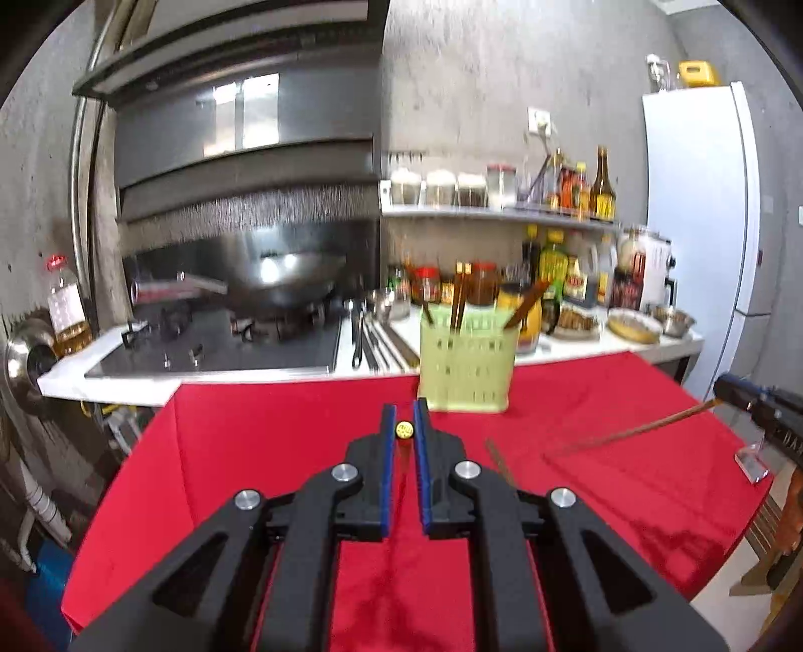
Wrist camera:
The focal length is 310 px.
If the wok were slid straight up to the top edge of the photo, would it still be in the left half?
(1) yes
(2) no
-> 1
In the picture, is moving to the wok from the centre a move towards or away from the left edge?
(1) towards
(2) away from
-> 1
